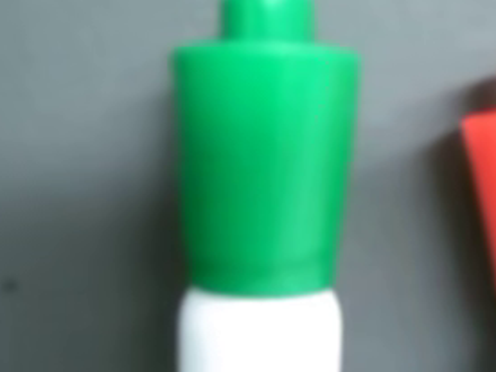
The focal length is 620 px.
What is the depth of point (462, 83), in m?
0.070
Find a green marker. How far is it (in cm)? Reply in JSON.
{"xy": [265, 94], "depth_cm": 5.4}
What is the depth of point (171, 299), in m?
0.077
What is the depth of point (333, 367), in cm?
6.3
